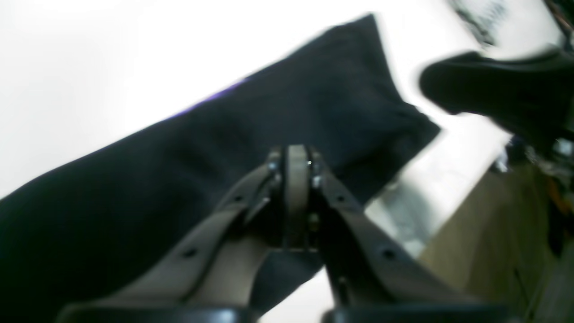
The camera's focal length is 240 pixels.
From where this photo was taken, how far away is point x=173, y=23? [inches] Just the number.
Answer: 7.7
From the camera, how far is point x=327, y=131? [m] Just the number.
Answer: 0.231
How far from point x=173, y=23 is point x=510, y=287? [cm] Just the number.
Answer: 203.0
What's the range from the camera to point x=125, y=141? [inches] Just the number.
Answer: 6.6
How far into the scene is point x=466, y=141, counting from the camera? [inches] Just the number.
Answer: 13.4
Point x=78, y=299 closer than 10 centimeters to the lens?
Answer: No
